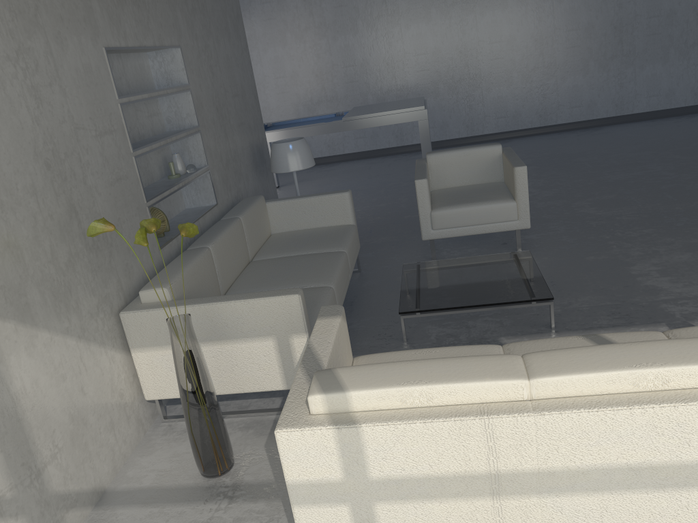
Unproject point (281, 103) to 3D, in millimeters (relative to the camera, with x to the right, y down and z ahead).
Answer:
(-977, -2283, 8708)

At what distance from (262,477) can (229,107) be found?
2885 mm

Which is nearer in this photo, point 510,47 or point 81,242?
point 81,242

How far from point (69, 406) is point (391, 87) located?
7086mm

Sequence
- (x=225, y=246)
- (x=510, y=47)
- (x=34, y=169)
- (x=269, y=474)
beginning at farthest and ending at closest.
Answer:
1. (x=510, y=47)
2. (x=225, y=246)
3. (x=269, y=474)
4. (x=34, y=169)

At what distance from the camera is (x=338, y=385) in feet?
5.27

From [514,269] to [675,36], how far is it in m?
6.27

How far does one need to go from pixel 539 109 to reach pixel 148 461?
7.36 metres

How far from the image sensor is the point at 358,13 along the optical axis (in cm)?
818

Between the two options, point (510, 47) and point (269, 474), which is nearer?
point (269, 474)

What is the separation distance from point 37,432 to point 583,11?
8082mm

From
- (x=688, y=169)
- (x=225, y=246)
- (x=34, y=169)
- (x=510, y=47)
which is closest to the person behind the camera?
(x=34, y=169)

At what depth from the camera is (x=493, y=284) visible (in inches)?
128

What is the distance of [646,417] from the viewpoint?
1424 millimetres

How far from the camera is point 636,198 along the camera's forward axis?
495cm

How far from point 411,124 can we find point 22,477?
24.3 feet

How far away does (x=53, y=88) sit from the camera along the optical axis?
2349 millimetres

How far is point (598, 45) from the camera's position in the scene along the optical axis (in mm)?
7975

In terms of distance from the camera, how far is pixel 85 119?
254cm

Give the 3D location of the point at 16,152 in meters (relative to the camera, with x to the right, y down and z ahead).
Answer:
(-1.16, -0.38, 2.10)

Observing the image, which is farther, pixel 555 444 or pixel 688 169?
pixel 688 169

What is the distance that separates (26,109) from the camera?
2.18 m

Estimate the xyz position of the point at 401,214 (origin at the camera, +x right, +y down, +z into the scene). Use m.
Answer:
(0.48, -0.43, 5.61)
